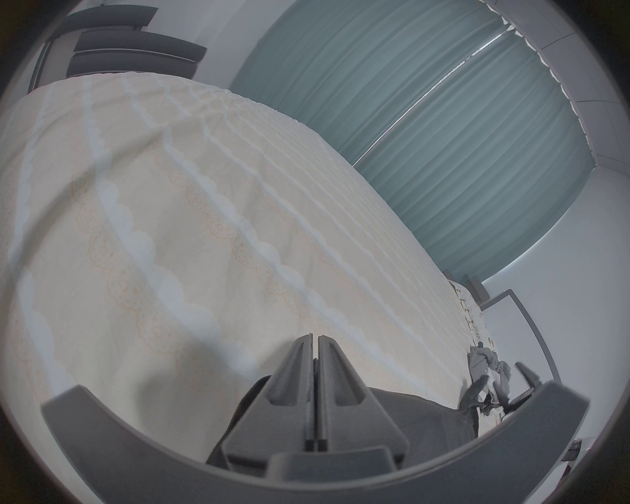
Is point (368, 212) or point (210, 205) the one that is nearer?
point (210, 205)

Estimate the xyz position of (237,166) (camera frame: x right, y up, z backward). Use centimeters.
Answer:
(-9.4, 10.3, -18.3)

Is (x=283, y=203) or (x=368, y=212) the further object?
(x=368, y=212)

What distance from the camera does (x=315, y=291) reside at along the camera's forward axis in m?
0.153

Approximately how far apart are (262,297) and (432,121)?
1619 mm

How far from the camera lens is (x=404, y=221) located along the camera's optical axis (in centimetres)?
138.4

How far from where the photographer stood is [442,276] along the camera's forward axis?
3.280 ft

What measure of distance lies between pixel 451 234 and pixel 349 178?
1282 millimetres

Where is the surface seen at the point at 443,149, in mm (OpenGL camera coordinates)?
(1007, 803, -997)

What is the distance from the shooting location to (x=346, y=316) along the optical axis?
6.29 inches

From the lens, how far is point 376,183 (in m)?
1.321

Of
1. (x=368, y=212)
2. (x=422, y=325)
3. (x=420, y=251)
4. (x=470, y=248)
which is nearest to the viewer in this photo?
(x=422, y=325)

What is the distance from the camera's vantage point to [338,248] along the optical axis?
22.7 centimetres

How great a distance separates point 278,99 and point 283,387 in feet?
6.358

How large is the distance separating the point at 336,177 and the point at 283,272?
434mm

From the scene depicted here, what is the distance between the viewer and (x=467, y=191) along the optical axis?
1.065 metres

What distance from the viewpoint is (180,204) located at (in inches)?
4.16

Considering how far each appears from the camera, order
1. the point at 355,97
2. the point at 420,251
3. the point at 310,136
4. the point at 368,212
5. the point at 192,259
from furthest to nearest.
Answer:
the point at 355,97, the point at 420,251, the point at 310,136, the point at 368,212, the point at 192,259

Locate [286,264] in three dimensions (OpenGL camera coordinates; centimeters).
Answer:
(-2.5, -1.1, -14.8)

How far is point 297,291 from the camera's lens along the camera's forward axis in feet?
0.456

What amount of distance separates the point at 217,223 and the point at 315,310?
10.7 cm

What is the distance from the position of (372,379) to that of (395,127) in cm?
154.3

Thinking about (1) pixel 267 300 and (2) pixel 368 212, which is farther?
(2) pixel 368 212
